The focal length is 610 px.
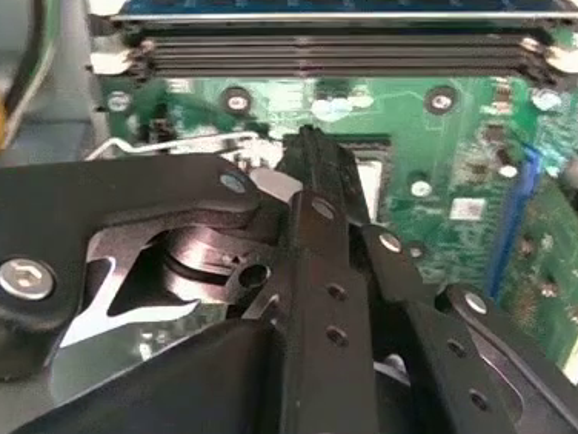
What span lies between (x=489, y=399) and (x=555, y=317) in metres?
0.143

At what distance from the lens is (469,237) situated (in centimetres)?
26.7

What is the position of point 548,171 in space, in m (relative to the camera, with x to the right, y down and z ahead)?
(0.094, -0.017, 0.223)

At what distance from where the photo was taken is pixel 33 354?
0.073m

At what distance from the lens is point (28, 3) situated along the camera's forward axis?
0.682 feet

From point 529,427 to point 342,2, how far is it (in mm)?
123

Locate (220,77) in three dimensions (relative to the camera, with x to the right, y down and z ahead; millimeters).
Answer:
(-24, -50, 217)

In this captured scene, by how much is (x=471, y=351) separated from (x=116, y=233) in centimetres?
6.0

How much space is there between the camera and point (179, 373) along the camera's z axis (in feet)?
0.249

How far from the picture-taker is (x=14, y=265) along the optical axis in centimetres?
7.6

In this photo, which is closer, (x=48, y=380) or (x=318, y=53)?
(x=48, y=380)

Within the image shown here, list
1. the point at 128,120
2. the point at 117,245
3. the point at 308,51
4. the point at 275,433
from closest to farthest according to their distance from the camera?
the point at 275,433, the point at 117,245, the point at 308,51, the point at 128,120

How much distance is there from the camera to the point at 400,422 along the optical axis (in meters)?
0.086

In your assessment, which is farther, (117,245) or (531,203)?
(531,203)

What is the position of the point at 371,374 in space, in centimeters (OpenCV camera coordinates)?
(1.1, 2.1, 8.3)

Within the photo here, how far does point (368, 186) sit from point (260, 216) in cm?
12.6

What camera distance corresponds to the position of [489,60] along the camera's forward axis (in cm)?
20.8

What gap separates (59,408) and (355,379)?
0.037m

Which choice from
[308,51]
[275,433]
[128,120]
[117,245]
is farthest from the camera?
[128,120]

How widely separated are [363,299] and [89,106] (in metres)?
0.172

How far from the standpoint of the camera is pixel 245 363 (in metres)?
0.083

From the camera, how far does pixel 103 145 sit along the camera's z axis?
0.782ft

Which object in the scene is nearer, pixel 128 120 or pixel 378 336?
pixel 378 336
